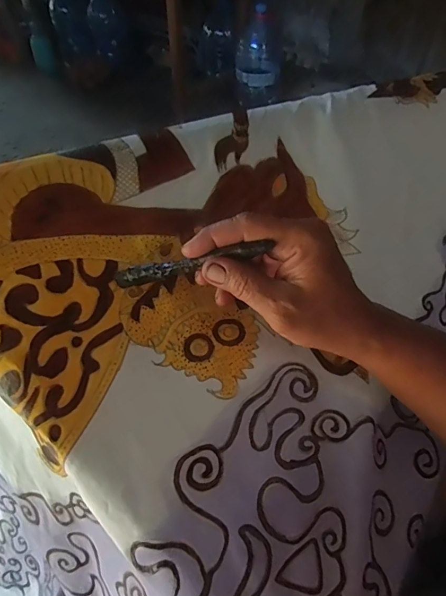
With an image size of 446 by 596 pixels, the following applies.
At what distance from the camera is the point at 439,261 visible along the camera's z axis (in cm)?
48.2

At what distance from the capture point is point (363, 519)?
0.330 meters

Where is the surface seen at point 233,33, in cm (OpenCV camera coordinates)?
(5.1, -134.2, 204.6)

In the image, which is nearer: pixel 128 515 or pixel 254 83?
pixel 128 515

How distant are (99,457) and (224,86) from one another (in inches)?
79.51

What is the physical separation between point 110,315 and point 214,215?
136mm

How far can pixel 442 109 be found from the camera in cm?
50.8

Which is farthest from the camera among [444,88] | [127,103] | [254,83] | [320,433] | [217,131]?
[127,103]

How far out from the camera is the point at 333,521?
0.320m

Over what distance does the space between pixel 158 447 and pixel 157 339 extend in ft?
0.281

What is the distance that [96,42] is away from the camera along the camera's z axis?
2382 millimetres

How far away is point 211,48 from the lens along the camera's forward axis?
2.156 m

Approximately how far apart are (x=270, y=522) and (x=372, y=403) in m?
0.138

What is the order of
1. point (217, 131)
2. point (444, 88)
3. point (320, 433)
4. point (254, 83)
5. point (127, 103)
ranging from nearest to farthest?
point (320, 433)
point (217, 131)
point (444, 88)
point (254, 83)
point (127, 103)

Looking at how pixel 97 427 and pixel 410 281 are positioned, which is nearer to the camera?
pixel 97 427

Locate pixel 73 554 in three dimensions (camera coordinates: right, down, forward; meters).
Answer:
(-0.153, 0.263, 0.413)

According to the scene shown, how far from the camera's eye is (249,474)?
316 mm

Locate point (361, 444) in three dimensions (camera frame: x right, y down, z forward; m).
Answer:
(0.121, 0.128, 0.352)

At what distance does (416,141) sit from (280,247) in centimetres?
31.7

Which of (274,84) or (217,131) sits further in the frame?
(274,84)

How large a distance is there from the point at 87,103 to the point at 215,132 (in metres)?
2.504

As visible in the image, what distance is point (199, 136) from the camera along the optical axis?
40.4 cm

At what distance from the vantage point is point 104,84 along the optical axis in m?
2.497
